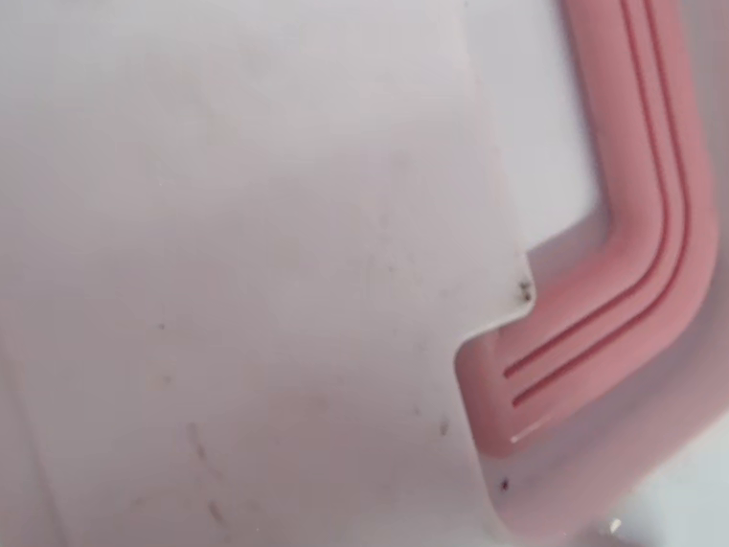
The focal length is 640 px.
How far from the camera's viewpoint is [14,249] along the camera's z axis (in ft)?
0.220

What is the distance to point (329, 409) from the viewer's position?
0.079m

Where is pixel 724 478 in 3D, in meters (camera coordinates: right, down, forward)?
(0.054, 0.029, 0.097)

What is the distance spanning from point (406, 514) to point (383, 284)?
2.7 cm

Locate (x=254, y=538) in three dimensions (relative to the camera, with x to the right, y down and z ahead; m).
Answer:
(-0.013, 0.029, 0.075)

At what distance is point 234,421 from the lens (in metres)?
0.075

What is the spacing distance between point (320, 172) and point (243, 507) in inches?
1.49

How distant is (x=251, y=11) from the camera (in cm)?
7.5

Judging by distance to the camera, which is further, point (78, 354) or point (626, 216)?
point (626, 216)

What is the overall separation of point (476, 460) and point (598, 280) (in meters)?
0.032

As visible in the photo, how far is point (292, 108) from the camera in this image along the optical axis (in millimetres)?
77

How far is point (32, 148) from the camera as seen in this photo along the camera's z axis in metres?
0.068

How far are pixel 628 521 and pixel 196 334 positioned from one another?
65 mm

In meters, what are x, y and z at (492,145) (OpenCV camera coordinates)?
(0.017, -0.016, 0.086)

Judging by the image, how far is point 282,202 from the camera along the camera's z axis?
0.252 feet

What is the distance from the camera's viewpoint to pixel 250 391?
75 millimetres

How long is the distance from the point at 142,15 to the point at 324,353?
1.65 inches

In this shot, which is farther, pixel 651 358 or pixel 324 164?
pixel 651 358

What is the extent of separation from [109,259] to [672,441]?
0.081 meters

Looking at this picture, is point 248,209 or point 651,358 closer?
point 248,209

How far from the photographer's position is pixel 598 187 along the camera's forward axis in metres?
0.099
